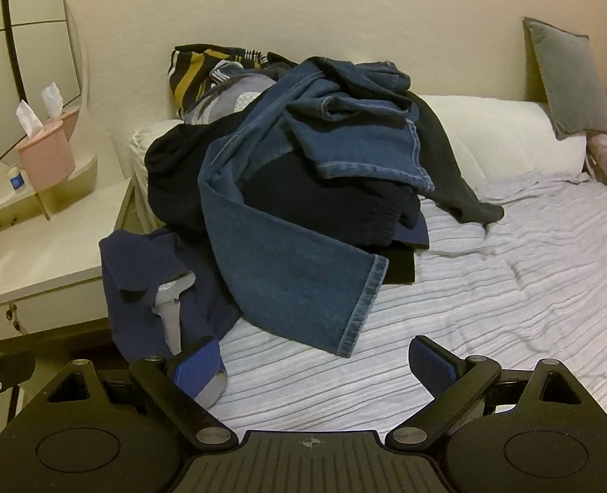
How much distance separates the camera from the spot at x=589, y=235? Around 65.1 centimeters
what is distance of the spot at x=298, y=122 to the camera Around 42.1 centimeters
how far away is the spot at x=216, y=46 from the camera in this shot Around 60.9 centimeters
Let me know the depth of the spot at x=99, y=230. Around 60.5 centimeters
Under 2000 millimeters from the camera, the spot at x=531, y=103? Yep
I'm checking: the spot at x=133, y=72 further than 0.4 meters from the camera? Yep
